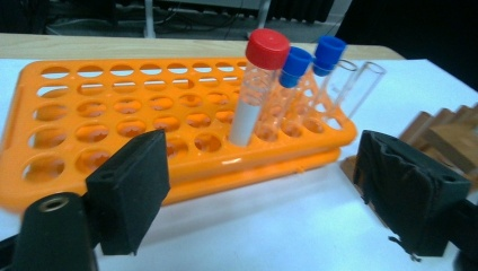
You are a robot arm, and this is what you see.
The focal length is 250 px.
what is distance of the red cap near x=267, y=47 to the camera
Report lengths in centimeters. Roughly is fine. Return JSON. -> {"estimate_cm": 11}
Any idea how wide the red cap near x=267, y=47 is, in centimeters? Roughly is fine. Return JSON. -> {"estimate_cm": 2}
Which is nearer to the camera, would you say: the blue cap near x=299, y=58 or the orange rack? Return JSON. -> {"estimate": "blue cap"}
